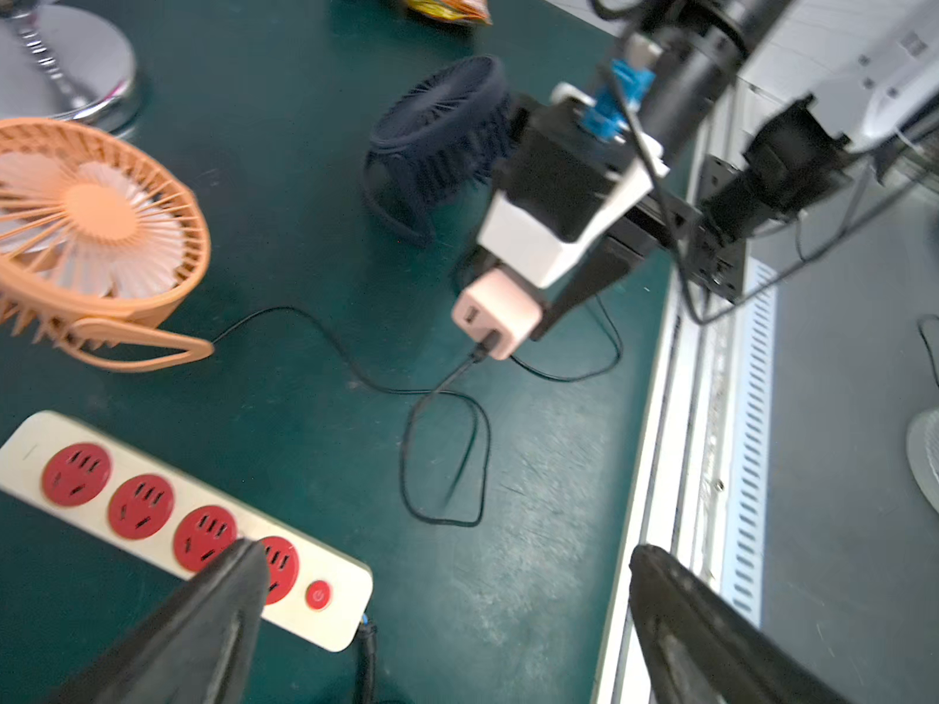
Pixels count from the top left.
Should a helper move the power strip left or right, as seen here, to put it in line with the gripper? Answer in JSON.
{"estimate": "right"}
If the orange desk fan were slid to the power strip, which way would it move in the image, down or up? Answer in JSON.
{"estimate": "down"}
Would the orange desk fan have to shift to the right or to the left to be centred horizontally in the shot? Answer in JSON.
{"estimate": "right"}
